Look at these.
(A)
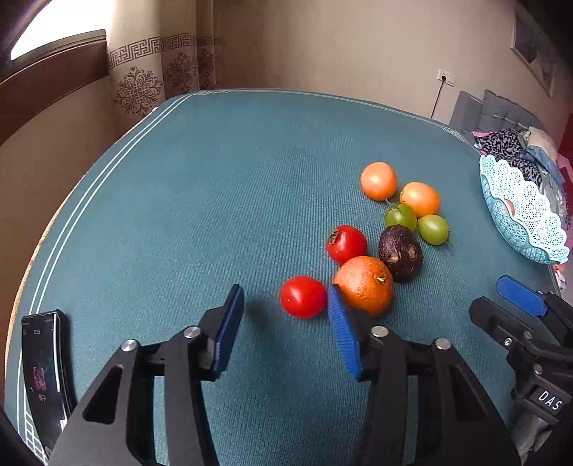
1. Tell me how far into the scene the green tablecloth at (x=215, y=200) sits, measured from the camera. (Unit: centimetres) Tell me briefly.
Roughly 18.7 centimetres from the viewpoint.
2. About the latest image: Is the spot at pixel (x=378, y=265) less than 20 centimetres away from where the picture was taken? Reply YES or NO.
YES
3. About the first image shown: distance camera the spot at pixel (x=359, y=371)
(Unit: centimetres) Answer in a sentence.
Its depth is about 6.2 centimetres.
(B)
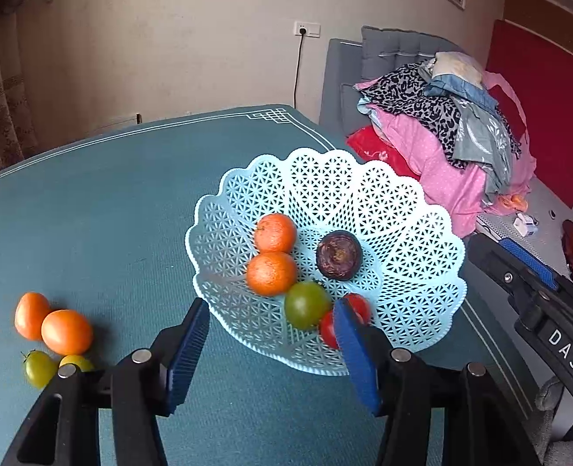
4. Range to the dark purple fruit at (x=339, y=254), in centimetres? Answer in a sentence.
Its depth is about 21.5 centimetres.
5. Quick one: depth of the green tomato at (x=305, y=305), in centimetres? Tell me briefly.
Estimated at 17.7 centimetres.
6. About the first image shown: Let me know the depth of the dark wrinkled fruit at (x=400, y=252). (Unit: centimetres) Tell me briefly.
About 13.8 centimetres.
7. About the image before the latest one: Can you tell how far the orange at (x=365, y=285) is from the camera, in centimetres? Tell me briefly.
Depth: 11.5 centimetres.
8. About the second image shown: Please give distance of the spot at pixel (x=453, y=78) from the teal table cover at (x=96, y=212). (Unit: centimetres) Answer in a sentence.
The distance is about 144.6 centimetres.
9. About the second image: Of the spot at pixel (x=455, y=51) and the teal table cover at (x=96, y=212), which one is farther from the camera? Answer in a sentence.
The spot at pixel (x=455, y=51) is more distant.
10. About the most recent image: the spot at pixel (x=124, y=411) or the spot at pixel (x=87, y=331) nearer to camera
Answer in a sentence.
The spot at pixel (x=124, y=411) is the nearer one.
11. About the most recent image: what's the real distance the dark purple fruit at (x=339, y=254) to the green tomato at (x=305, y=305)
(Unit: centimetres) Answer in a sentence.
I'd say 5.7 centimetres.
